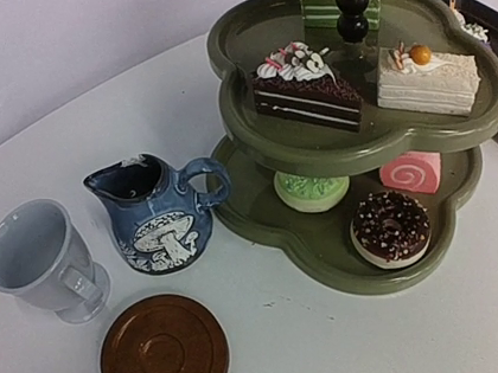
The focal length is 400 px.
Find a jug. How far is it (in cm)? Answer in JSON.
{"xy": [160, 216], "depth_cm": 31.7}
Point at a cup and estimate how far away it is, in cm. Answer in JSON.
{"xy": [39, 261], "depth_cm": 32.2}
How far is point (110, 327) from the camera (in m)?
0.33
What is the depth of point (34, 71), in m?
0.49
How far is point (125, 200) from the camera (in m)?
0.30
